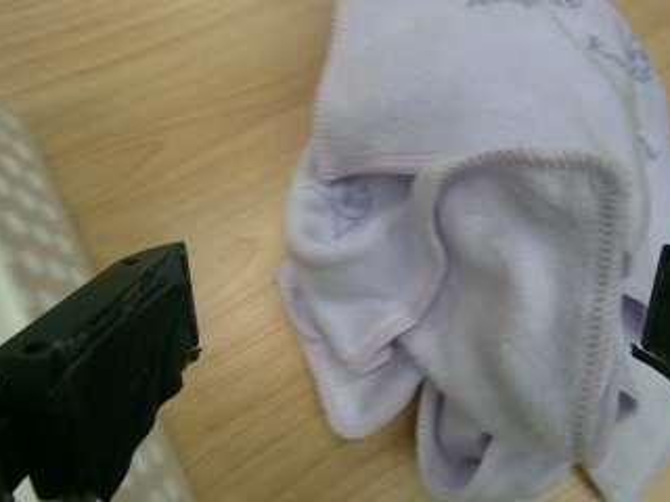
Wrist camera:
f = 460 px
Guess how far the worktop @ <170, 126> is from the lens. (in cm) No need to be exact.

22 centimeters

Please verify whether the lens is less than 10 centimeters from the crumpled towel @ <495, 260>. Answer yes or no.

no

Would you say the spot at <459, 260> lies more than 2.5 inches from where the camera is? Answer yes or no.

yes

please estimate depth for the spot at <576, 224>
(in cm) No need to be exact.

13 centimeters

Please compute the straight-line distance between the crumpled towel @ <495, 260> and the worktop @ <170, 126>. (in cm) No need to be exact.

16 centimeters

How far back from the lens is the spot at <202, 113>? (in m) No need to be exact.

0.22 meters

